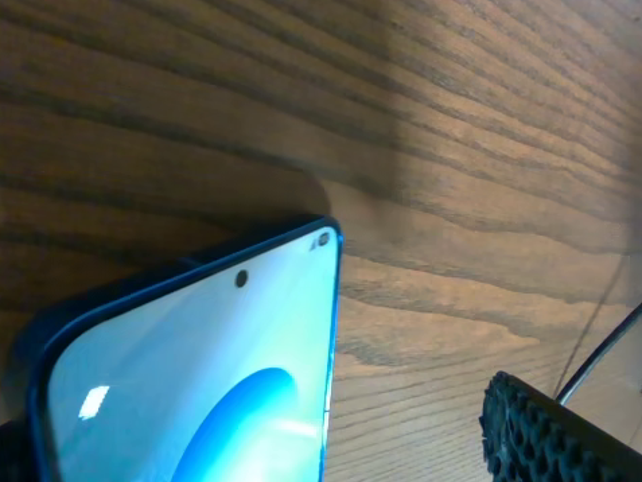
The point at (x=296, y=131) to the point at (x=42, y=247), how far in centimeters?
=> About 5.8 centimetres.
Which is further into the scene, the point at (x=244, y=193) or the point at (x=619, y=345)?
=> It's the point at (x=619, y=345).
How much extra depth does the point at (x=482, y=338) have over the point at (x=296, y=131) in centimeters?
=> The point at (x=482, y=338) is farther by 7.9 centimetres.
